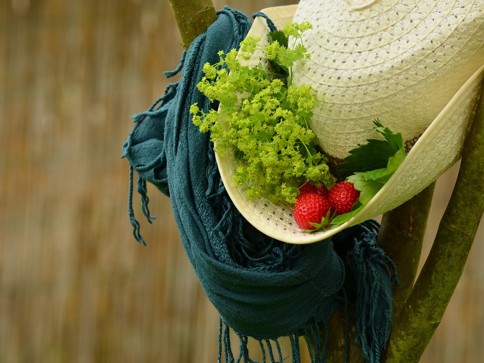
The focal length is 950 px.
> Looking at the picture, what's the actual width of the red strawberry at pixel (312, 211)?
Edge to edge, the red strawberry at pixel (312, 211) spans 1.3 inches.
> Am I right that the leafy sprig at pixel (264, 118) is wider than 2 inches?
yes
> Q: distance between the leafy sprig at pixel (264, 118) and the green leaf at pixel (373, 153)?
The straight-line distance between the leafy sprig at pixel (264, 118) and the green leaf at pixel (373, 153) is 4.0 inches.
